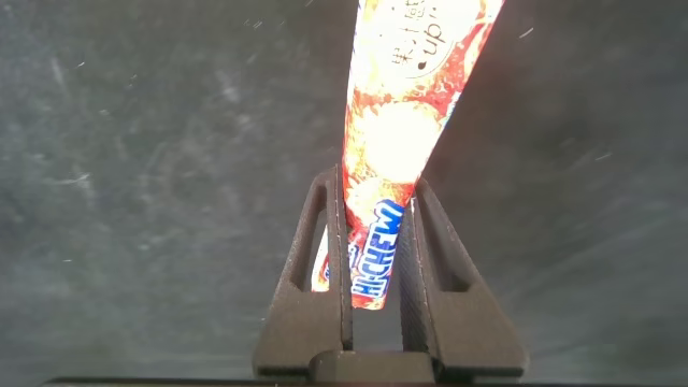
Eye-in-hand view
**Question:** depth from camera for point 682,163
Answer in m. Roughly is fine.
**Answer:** The camera is 0.21m from point 682,163.

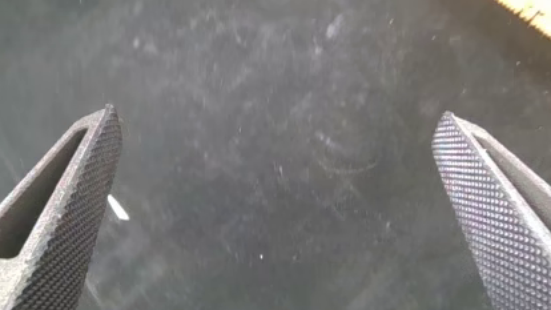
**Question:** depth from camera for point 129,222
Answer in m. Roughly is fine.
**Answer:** The camera is 0.26m from point 129,222.

